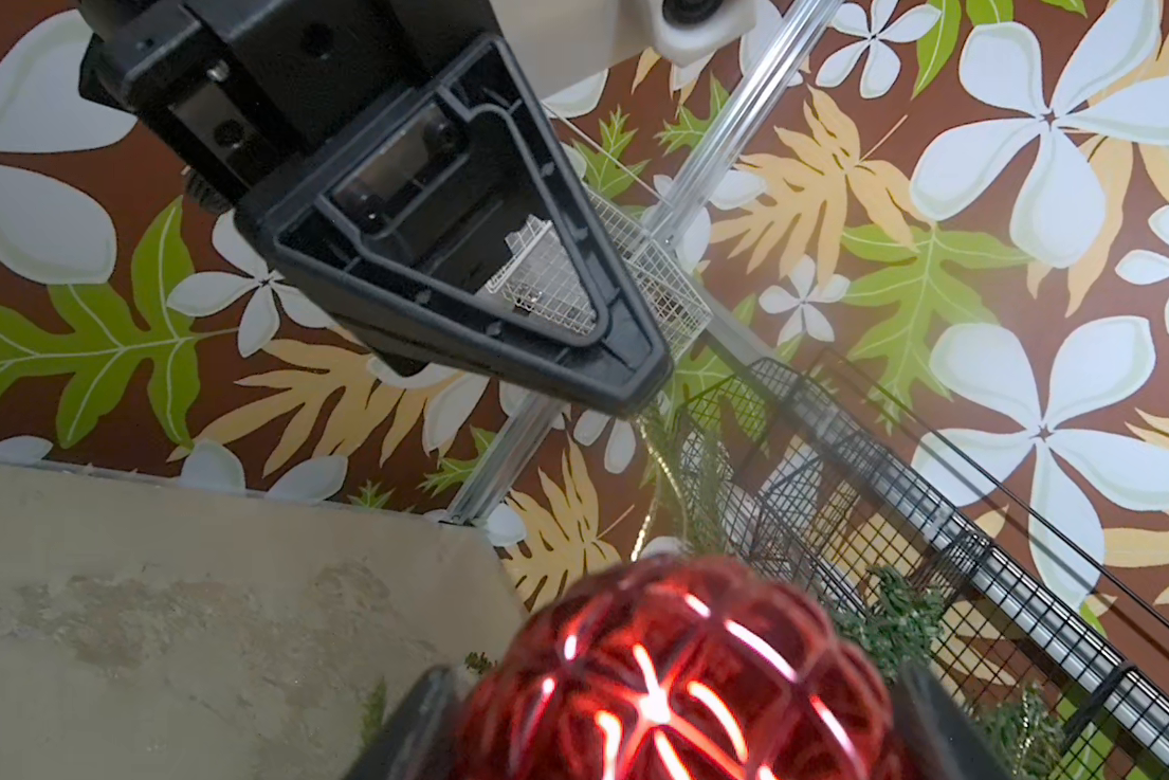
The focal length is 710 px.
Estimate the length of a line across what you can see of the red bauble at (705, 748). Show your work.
Actual span ~ 4.6 cm
Endpoints: (456, 748), (902, 748)
Span in pixels = 902 - 456 = 446 px
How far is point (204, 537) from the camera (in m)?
0.609
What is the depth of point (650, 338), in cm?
14.2
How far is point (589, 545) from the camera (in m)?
0.839
